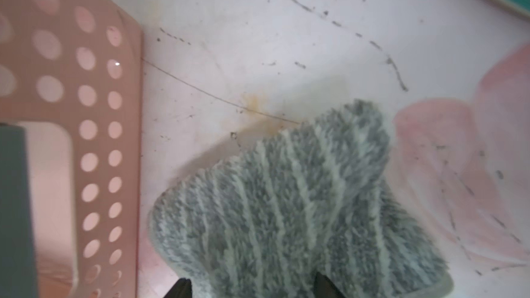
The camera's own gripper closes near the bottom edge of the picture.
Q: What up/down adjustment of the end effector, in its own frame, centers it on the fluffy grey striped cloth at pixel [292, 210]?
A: 34 mm up
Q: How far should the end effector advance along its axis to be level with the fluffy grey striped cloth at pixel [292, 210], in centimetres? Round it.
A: 1 centimetre
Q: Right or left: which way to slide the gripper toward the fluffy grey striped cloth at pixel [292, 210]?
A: right
